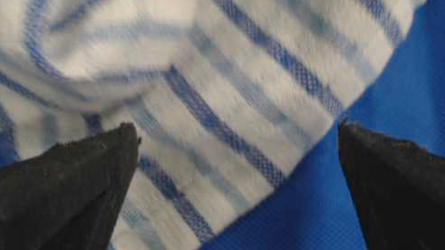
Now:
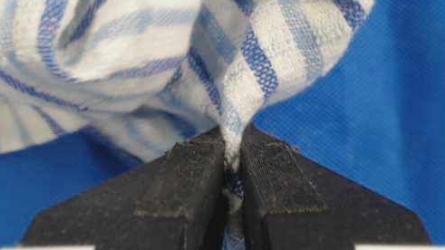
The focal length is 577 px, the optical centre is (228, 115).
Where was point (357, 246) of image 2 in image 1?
moved
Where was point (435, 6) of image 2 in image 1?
out of view
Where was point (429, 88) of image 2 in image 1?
out of view
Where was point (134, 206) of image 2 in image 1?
on the gripper
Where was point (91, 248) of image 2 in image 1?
moved
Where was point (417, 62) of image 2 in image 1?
out of view
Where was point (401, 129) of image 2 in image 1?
[435, 114]
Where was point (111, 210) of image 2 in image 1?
on the gripper
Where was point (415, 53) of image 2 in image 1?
out of view
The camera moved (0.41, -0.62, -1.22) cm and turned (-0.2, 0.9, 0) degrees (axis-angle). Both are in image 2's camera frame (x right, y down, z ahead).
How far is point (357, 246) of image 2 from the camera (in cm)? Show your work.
Same point in image 1: it moved, so can't triangulate
Depth by eye ≈ 8.5 cm
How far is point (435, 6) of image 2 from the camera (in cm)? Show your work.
Same point in image 1: out of view, so can't triangulate
Depth by eye ≈ 20.4 cm
